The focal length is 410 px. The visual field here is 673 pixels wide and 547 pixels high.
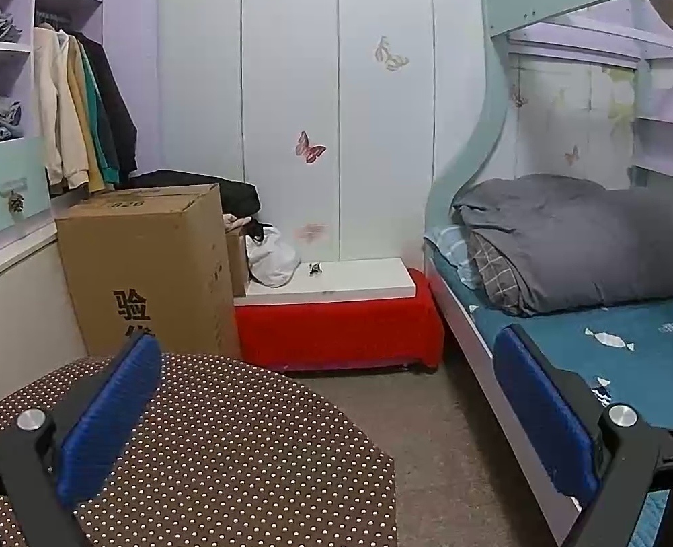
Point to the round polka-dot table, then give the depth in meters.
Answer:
[217,504], 0.365 meters

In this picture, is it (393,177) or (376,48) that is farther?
(393,177)

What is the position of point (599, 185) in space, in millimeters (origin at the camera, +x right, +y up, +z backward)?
(1225, 365, -1615)

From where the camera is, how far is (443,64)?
60.18 inches

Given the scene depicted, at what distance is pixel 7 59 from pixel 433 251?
179.9 cm

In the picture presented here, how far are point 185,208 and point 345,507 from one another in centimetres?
85.9

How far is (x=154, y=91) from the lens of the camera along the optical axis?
1.46 meters

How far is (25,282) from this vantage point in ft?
2.91

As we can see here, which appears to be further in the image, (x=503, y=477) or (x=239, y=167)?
(x=239, y=167)

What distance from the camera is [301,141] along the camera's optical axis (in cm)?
164.1

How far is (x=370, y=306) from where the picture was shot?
153.4 centimetres

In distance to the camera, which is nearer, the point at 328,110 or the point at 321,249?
the point at 328,110

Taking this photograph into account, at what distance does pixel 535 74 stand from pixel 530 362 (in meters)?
1.89

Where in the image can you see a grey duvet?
(573, 242)

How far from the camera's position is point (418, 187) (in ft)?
5.68

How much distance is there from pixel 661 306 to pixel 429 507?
1.03m

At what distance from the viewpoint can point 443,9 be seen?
56.46 inches

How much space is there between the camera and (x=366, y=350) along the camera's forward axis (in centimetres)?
159.3

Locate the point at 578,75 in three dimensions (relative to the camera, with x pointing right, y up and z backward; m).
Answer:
(1.145, 0.877, -1.528)
